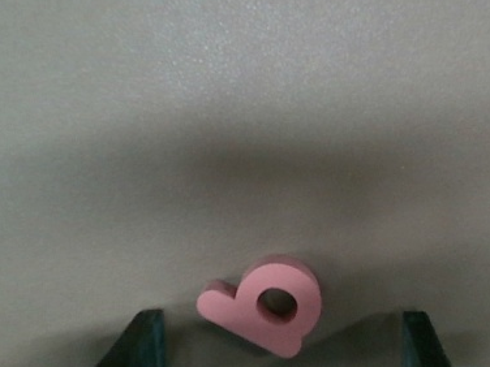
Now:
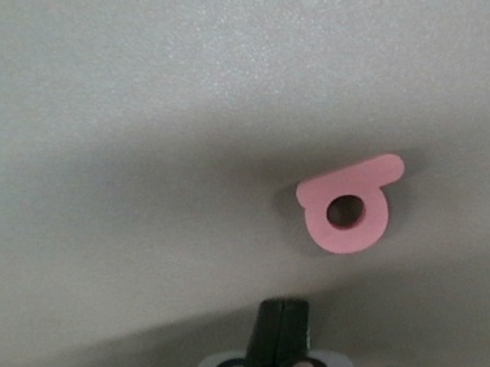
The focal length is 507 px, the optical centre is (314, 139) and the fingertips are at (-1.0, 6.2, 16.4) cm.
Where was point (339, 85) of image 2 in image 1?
[299, 73]
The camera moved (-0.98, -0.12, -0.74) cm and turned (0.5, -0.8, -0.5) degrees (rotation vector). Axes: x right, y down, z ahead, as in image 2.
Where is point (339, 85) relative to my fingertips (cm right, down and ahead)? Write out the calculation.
In image 1: (299, 73)
Lens distortion: small
Corrected for the turn = (299, 73) rotated by (-0.5, 0.8, 0.5) degrees = (307, 77)
Parallax in x = 307 - 339 = -32 px
Pixels from centre = 307 - 314 = -7 px
Depth = (focal length * move right - pixels from centre * move ahead) / parallax = (507 * (-0.98) - (-7) * (-0.74)) / (-32) = (-496.86 - 5.18) / (-32) = -502.04 / (-32) = 15.7 cm
Right of the camera = (x - centre x) * depth / focal length = (339 - 314) * 15.7 / 507 = 0.8 cm
Down from the camera = (y - centre y) * depth / focal length = (85 - 139) * 15.7 / 507 = -1.7 cm
Offset = (right, down, depth) - fingertips = (0.8, -1.7, 15.7) - (-1.0, 6.2, 16.4) = (1.8, -7.9, -0.7) cm
Is that point where the fingertips would close? no
